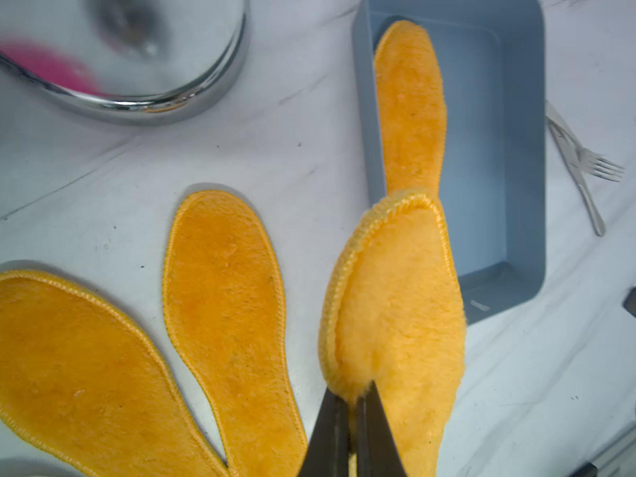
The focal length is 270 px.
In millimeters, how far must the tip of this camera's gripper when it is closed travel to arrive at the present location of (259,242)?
132

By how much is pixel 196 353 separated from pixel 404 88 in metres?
0.251

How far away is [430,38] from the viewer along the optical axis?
23.2 cm

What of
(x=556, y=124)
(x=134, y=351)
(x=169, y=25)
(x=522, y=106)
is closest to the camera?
(x=169, y=25)

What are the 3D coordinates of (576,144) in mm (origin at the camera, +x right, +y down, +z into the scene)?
(332, -113, 311)

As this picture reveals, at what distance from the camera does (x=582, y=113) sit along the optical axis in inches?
12.31

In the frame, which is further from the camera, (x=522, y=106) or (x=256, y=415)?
(x=522, y=106)

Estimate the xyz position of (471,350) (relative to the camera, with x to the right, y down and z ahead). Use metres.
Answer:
(0.178, 0.121, 0.292)

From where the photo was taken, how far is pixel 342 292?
3.33 inches

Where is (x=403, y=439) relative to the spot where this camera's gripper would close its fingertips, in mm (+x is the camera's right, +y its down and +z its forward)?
(26, 27, 13)

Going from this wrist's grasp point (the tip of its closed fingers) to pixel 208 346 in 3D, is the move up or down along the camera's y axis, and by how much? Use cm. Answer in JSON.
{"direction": "down", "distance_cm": 2.2}

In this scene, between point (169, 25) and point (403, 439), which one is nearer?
point (403, 439)

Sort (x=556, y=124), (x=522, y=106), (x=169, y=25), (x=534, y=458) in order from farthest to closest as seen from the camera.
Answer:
(x=534, y=458)
(x=556, y=124)
(x=522, y=106)
(x=169, y=25)

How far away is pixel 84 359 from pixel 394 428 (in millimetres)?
191

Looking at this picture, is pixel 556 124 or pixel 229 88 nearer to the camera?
pixel 229 88

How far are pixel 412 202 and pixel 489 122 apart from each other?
24.3cm

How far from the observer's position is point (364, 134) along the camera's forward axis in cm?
22.0

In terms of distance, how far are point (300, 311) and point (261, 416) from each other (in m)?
0.083

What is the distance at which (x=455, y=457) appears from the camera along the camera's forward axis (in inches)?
11.92

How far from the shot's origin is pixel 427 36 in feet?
0.720

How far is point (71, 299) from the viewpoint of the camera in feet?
0.578

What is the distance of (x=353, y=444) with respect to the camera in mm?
72

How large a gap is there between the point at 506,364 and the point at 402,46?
356mm

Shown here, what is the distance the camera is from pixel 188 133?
18.8 centimetres

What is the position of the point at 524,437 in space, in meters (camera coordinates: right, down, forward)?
(0.286, 0.259, 0.342)

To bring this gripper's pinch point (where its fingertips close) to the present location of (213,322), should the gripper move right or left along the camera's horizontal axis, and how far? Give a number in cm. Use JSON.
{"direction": "left", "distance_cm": 8.4}

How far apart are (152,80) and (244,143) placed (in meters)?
0.059
